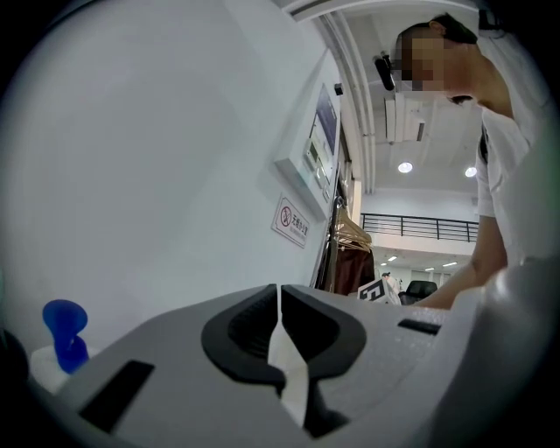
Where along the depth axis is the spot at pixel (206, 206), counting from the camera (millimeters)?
215
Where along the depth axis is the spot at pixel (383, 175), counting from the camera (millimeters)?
4310
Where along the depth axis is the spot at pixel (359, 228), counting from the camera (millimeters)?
823
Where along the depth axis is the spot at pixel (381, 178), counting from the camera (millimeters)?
4451
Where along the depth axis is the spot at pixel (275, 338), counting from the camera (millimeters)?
398
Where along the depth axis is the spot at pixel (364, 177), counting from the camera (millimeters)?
4287
